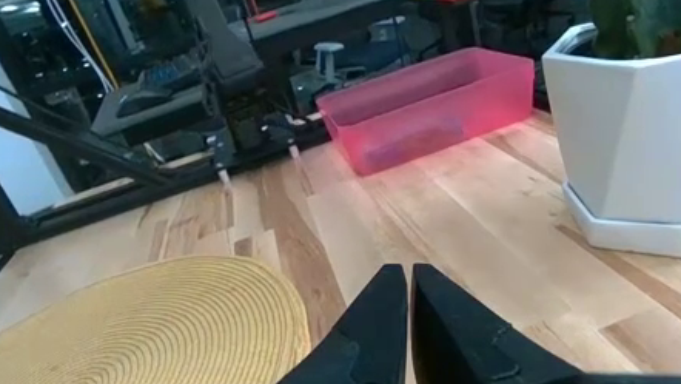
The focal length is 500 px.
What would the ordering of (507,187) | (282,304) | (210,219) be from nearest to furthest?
1. (282,304)
2. (507,187)
3. (210,219)

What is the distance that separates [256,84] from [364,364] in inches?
26.66

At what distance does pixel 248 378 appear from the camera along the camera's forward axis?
0.342 meters

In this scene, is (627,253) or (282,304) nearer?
(627,253)

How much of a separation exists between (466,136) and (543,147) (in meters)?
0.101

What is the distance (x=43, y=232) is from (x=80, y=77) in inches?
126.64

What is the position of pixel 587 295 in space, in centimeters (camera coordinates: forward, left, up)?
(32.1, -16.3, -6.8)

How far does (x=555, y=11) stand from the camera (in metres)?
3.258

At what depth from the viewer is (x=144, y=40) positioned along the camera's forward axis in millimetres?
3675

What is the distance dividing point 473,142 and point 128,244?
1.447 feet

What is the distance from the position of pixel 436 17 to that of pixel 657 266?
8.324 feet

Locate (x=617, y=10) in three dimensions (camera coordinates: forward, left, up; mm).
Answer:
(302, -172, 113)

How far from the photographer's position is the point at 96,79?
355.0 cm

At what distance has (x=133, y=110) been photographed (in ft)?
3.616

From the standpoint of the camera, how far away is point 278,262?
1.567 ft

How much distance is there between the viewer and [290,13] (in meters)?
1.321

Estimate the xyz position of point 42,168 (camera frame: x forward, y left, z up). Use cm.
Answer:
(349.1, 205.2, 15.9)

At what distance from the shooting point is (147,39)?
367.9 centimetres

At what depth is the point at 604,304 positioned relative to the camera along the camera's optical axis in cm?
31.0

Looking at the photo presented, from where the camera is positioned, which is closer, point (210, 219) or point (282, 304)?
point (282, 304)

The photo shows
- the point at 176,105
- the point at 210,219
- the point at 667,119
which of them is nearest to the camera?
the point at 667,119

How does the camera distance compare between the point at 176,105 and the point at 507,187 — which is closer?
the point at 507,187

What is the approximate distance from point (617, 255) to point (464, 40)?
8.206ft
